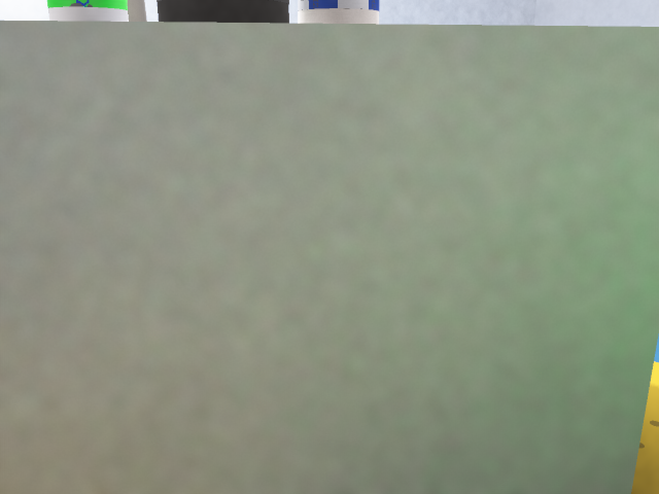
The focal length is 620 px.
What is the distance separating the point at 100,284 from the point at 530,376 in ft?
0.597

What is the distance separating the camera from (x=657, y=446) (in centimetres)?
37.3

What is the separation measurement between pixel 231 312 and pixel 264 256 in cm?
2.6

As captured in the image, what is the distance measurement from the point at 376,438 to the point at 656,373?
29.5cm

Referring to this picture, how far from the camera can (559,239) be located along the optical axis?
25.0cm

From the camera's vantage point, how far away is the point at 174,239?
0.232m

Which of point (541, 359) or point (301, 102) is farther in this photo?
point (541, 359)

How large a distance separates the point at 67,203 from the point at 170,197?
0.037m

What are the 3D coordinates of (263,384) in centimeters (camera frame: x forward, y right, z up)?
(25.4, -2.7, -5.7)

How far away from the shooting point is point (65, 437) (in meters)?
0.251

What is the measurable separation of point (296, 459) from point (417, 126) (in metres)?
0.149

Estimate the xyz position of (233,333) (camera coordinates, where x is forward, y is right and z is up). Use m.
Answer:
(0.246, -0.038, -0.035)

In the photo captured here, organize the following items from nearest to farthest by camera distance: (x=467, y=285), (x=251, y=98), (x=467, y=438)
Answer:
(x=251, y=98), (x=467, y=285), (x=467, y=438)

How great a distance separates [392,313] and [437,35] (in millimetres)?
108

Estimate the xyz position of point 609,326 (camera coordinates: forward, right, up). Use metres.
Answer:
(0.264, 0.120, -0.034)

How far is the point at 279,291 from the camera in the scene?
24.3 cm

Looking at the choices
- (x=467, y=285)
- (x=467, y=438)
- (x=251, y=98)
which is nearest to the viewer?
(x=251, y=98)

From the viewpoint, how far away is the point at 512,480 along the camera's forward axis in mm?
282

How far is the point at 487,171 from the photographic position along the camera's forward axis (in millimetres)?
238

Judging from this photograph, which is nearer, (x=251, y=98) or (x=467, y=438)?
(x=251, y=98)

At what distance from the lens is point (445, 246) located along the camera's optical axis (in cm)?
24.5

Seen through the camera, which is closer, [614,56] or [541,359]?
[614,56]

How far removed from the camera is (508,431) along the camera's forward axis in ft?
0.900
